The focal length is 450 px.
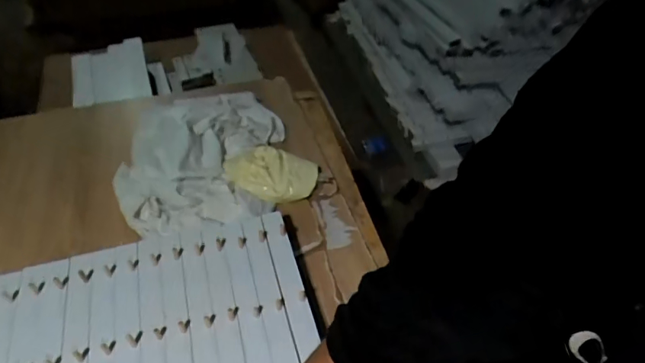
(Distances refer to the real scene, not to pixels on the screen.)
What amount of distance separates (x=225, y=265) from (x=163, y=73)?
1533mm

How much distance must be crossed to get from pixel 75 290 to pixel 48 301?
0.028m

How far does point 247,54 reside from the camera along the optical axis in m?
1.958

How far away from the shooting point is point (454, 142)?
1.769 metres

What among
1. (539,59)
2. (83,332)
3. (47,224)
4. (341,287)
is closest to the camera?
(83,332)

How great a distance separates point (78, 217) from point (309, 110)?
431mm

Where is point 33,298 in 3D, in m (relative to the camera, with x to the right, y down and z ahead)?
(-0.321, 0.130, 0.501)

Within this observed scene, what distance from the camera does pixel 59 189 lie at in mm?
654

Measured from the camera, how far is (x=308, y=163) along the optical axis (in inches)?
26.44

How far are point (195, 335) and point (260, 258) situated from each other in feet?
0.378

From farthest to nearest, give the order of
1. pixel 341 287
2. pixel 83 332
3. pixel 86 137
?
pixel 86 137 → pixel 341 287 → pixel 83 332

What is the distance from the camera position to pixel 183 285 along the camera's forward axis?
521 millimetres

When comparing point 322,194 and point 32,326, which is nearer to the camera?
point 32,326

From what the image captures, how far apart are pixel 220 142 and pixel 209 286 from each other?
277 millimetres

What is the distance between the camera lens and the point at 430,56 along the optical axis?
157.6 cm

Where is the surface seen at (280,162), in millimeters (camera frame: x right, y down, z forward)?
(-63, -28, 676)

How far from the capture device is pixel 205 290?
0.517 m

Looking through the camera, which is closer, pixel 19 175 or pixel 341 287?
pixel 341 287

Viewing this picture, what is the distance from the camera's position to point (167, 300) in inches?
20.13

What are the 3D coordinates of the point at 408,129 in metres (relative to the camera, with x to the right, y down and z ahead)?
(0.317, -0.193, 1.668)

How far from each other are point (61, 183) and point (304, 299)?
0.411m

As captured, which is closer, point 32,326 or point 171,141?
point 32,326

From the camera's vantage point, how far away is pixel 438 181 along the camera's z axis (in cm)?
183.2
